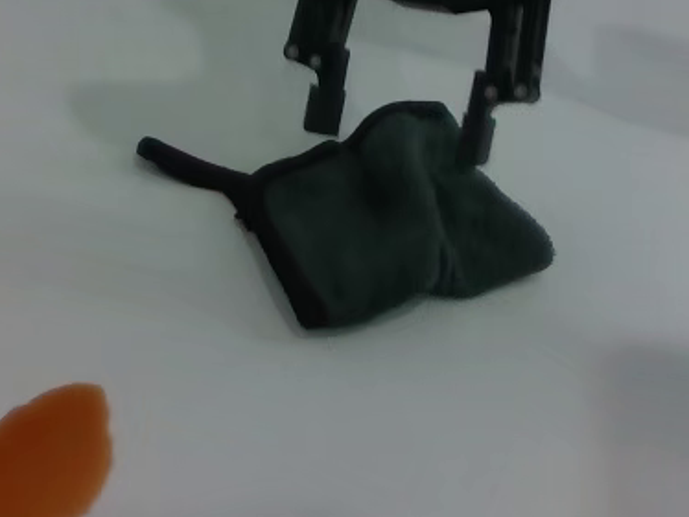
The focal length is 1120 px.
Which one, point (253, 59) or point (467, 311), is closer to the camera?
point (467, 311)

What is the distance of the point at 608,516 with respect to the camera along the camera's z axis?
363mm

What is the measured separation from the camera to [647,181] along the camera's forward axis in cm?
53.2

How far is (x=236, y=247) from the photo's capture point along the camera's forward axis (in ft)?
1.43

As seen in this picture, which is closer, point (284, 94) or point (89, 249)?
point (89, 249)

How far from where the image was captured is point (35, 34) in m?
0.54

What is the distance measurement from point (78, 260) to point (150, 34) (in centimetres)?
19.1

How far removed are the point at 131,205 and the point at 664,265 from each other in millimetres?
221

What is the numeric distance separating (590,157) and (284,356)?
0.22 m

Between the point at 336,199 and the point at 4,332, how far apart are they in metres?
0.14

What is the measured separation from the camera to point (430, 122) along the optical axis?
471 millimetres

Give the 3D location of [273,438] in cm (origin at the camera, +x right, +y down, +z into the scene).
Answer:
(-2.3, 5.8, 36.1)

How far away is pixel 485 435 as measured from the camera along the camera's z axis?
380 mm

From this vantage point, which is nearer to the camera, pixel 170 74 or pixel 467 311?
pixel 467 311

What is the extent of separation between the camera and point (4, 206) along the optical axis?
1.414ft

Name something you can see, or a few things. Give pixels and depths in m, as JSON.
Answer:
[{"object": "bunched rag", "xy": [397, 218], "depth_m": 0.432}]

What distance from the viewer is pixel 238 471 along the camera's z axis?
1.142 ft

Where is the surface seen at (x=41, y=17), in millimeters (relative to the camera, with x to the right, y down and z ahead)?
(-154, -123, 559)
